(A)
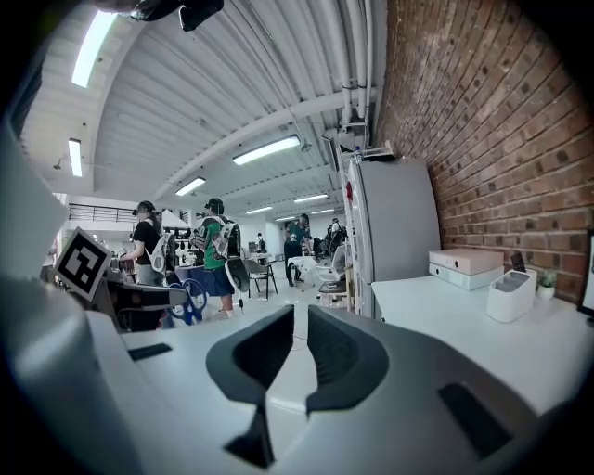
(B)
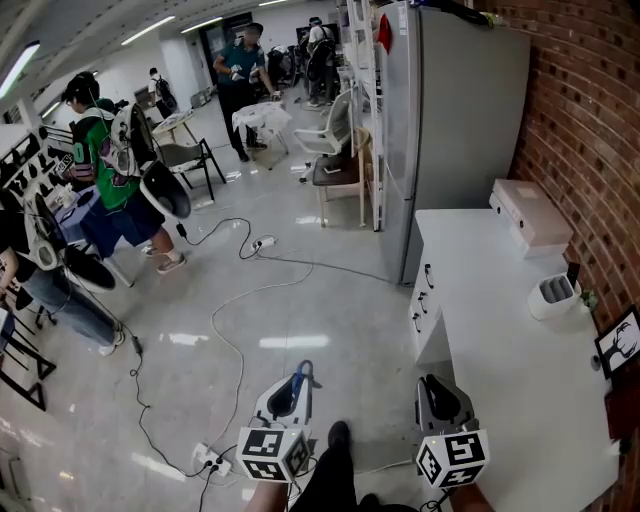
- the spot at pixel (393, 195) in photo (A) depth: 79 cm.
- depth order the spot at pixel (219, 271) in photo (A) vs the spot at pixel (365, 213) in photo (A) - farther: The spot at pixel (219, 271) in photo (A).
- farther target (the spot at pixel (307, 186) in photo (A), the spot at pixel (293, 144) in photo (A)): The spot at pixel (307, 186) in photo (A).
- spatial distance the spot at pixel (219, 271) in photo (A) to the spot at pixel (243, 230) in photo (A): 277 cm.
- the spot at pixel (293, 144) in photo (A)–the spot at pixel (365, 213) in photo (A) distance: 178 cm.
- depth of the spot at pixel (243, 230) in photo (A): 409 cm.
